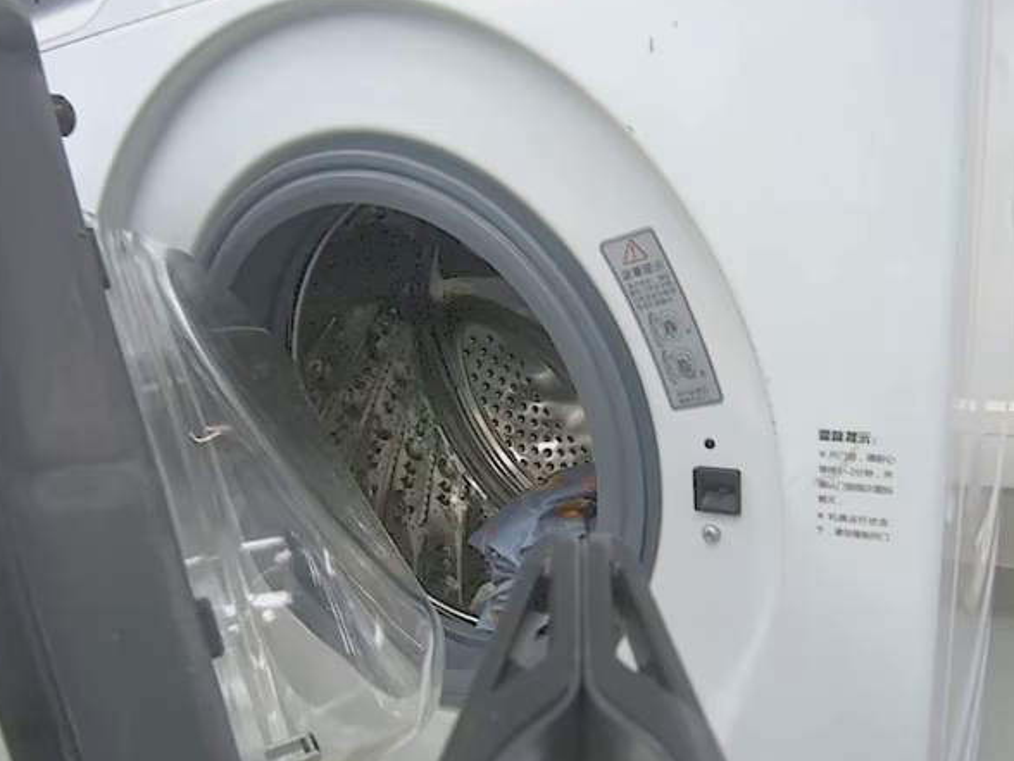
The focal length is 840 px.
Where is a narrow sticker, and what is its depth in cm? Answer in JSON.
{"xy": [633, 254], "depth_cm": 34.7}
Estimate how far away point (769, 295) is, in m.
0.309
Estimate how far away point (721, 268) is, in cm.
31.5
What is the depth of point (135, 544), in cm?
18.1
